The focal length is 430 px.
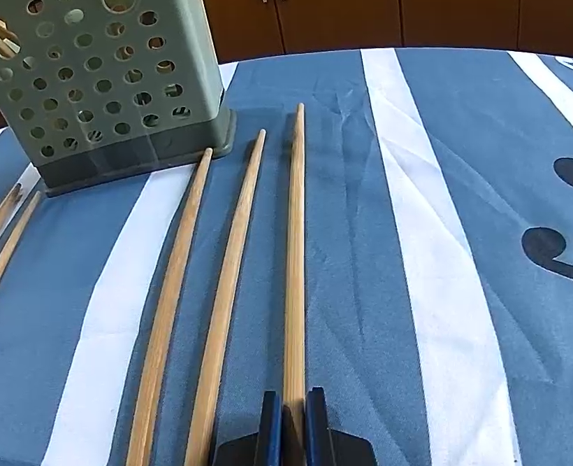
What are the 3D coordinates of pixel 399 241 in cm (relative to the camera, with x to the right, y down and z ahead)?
(4.6, 0.3, 17.2)

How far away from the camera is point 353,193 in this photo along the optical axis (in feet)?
0.653

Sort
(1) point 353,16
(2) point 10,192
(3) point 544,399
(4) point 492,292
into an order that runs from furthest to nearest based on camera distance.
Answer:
(1) point 353,16
(2) point 10,192
(4) point 492,292
(3) point 544,399

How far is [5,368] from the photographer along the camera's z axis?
0.156m

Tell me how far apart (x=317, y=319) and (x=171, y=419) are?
0.062m

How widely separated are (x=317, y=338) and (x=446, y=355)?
44 mm

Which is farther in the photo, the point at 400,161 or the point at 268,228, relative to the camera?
the point at 400,161

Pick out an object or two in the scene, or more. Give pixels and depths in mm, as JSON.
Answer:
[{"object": "single straight wooden chopstick", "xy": [293, 275], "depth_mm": 163}]

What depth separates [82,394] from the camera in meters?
0.141

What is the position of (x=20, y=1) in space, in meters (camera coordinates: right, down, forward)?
(-0.133, -0.123, 0.165)

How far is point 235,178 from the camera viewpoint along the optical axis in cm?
22.4

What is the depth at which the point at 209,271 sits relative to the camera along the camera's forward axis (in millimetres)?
177

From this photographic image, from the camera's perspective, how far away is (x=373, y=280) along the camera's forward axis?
0.159 meters

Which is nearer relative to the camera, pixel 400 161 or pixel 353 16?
pixel 400 161

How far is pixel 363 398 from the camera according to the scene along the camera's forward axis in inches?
4.92

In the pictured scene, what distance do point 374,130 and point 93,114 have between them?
6.26 inches

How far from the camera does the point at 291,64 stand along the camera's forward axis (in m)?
0.333

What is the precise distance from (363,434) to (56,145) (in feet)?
0.754
